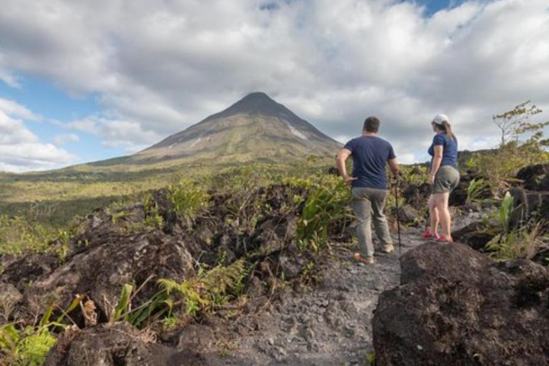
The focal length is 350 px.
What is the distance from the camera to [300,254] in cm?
555

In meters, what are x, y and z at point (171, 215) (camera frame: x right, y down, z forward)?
(-2.32, 0.74, 7.65)

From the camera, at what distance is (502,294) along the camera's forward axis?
2.63 meters

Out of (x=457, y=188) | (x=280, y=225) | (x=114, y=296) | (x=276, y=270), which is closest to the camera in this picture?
(x=114, y=296)

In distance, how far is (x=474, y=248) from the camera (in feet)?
17.9

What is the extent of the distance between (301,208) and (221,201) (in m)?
2.31

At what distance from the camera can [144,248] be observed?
199 inches

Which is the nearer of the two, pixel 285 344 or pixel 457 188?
pixel 285 344

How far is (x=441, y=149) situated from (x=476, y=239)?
161 cm

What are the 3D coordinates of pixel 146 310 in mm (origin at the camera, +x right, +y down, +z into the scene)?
(-1688, 1677, 4470)

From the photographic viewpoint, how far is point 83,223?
8.16 metres

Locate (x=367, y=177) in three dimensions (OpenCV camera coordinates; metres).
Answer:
(1.49, -0.09, 5.69)

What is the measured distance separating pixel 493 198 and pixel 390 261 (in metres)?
3.73

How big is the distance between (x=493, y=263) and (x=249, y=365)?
2622 mm

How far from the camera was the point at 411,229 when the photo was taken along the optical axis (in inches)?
297

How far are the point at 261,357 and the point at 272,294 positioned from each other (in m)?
1.12

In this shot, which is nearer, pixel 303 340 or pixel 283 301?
pixel 303 340

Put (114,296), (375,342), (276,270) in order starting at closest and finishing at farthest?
(375,342) → (114,296) → (276,270)

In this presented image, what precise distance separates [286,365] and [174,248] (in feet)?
7.87

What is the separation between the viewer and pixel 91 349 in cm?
321

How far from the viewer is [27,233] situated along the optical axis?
30.8 feet

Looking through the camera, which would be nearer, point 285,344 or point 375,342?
point 375,342

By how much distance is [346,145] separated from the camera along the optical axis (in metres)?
5.88
